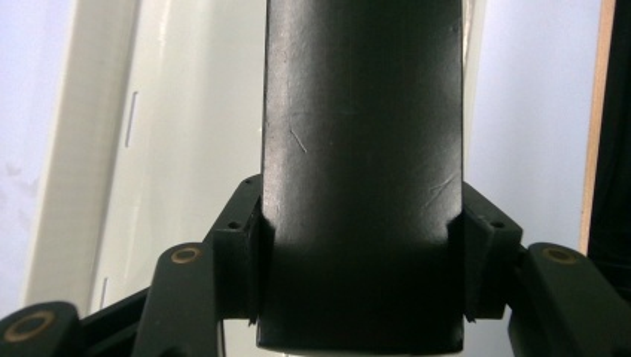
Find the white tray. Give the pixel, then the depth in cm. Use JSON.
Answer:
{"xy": [73, 149], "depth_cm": 17.8}

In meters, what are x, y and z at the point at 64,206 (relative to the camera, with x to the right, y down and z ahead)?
(-0.139, 0.015, 0.177)

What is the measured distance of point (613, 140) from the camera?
0.159m

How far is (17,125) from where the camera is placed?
215mm

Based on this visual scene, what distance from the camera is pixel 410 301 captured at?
7.8 centimetres

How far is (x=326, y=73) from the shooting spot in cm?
8.3

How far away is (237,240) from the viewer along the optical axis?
0.236ft

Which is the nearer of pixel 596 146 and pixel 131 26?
pixel 596 146

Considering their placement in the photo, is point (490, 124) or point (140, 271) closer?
point (490, 124)

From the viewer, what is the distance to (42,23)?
21.6 centimetres

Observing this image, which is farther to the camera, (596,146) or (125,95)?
(125,95)

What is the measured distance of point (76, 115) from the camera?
6.96 inches

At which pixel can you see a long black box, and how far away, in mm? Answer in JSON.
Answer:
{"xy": [362, 112], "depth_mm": 81}

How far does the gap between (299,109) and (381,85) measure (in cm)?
2.2

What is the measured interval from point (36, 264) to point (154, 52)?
0.135 m

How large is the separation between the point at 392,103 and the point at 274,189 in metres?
0.037

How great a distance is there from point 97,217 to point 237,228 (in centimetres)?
16.9

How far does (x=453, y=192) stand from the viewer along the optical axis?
80 mm

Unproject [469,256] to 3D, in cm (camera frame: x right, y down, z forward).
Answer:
(3.7, 1.9, 7.7)
